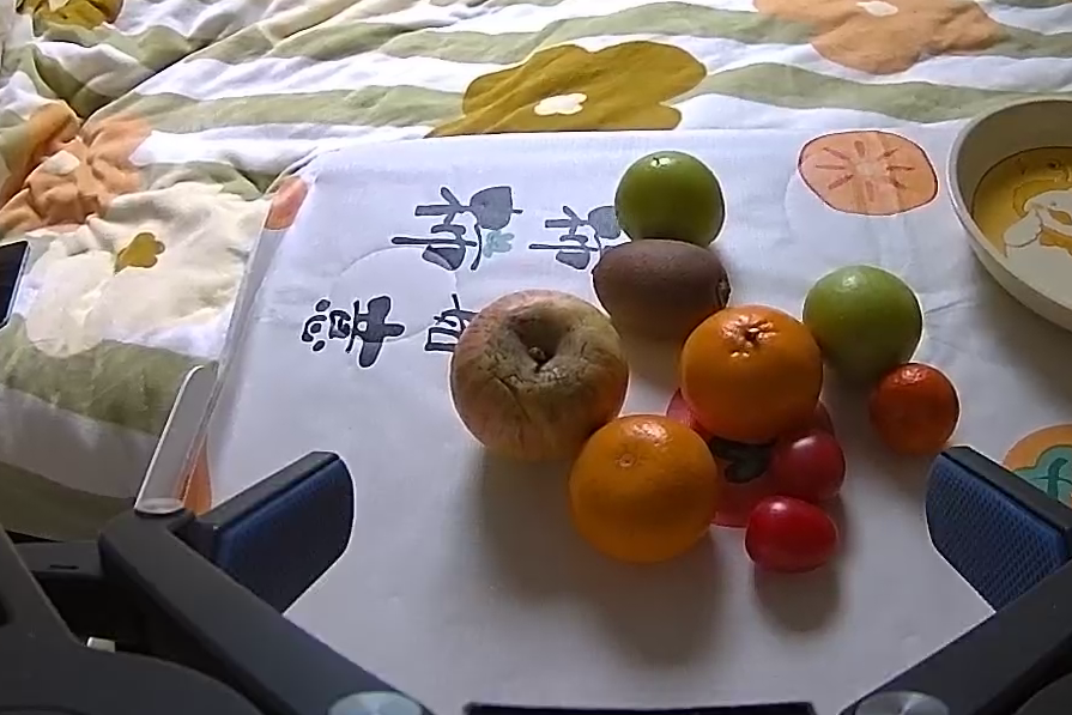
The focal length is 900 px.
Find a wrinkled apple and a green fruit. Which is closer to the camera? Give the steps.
Wrinkled apple: at (538, 375), depth ≈ 34.5 cm
Green fruit: at (670, 199), depth ≈ 44.6 cm
Comparison: 34.5 < 44.6
Closer to the camera: wrinkled apple
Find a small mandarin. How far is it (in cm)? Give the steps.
Pixel: (913, 408)
Endpoints: (882, 443), (947, 378)
Size in pixels = √((947 - 882)² + (443 - 378)²) = 92 px
Real size ≈ 3.9 cm
Distance = focal length × real size / size in pixels = 900 × 3.9 / 92 = 38.2 cm
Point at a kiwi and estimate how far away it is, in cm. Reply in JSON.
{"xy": [661, 285], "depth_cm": 41.5}
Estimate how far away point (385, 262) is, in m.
0.480
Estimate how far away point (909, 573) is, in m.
0.332
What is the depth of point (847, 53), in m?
0.960
